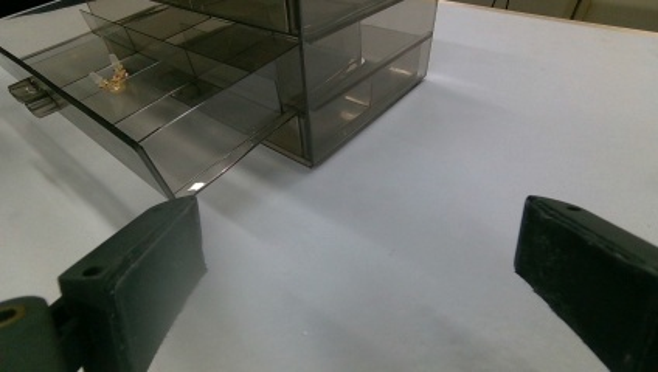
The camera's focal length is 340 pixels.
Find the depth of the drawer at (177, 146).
The drawer at (177, 146) is at a depth of 121 millimetres.

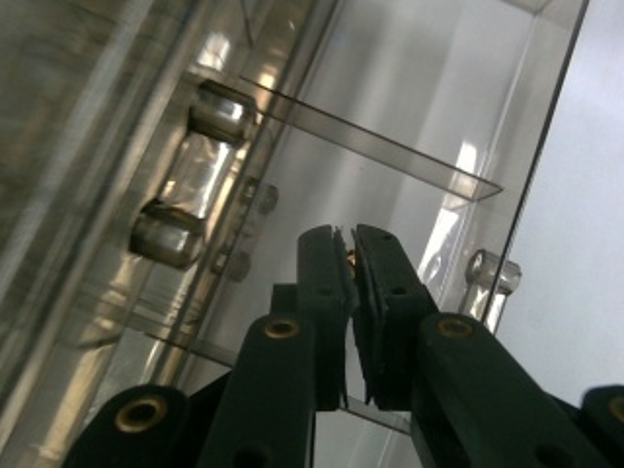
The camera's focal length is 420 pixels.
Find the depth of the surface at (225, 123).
The surface at (225, 123) is at a depth of 80 millimetres.

